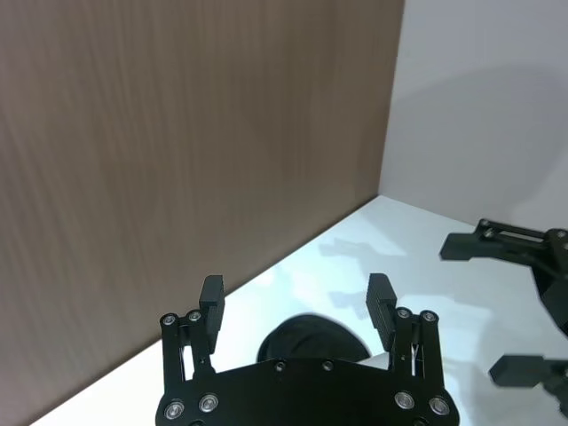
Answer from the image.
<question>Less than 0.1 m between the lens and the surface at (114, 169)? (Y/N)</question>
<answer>N</answer>
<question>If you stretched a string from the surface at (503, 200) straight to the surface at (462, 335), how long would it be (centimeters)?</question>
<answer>Straight line: 28.0 cm.</answer>
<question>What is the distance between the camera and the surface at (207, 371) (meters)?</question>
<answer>0.127 m or so.</answer>
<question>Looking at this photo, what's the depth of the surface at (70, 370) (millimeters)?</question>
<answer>Somewhere near 325 mm.</answer>
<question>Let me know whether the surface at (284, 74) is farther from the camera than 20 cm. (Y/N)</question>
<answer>Y</answer>
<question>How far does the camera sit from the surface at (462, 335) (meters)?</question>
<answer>About 0.401 m from the camera.</answer>
